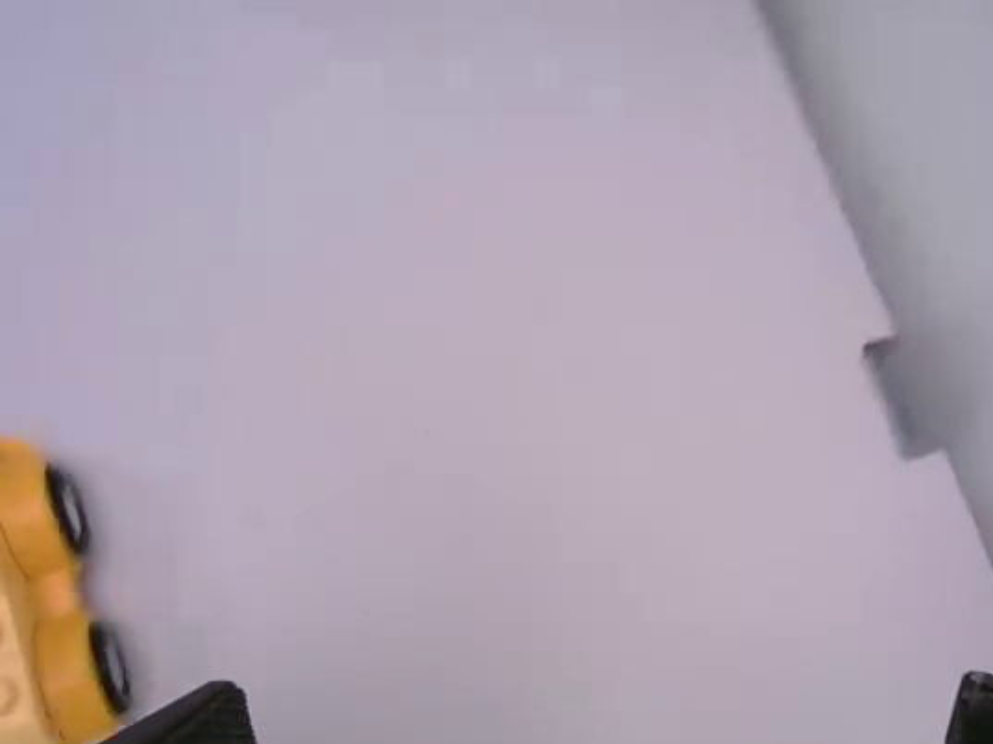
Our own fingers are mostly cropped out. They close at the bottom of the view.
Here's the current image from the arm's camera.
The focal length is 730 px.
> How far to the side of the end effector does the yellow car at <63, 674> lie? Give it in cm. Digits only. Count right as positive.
-13.9
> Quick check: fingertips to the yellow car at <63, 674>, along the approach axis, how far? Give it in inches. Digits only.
2.8
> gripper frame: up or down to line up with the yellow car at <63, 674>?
down
